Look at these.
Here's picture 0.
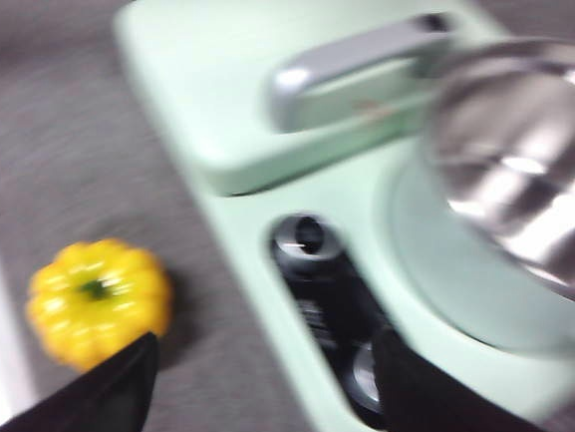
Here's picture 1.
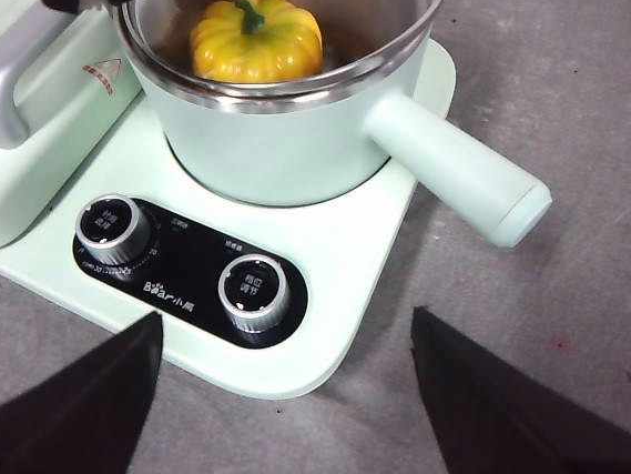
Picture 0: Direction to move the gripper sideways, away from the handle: left.
